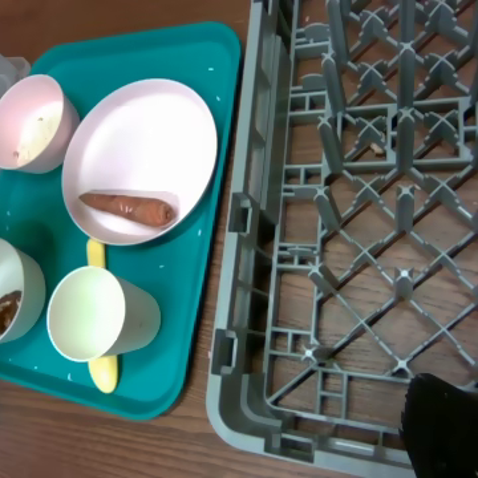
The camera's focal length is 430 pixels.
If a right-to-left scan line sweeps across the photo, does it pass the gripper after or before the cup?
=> before
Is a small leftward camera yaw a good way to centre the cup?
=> yes
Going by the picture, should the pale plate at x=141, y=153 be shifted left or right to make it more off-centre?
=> left
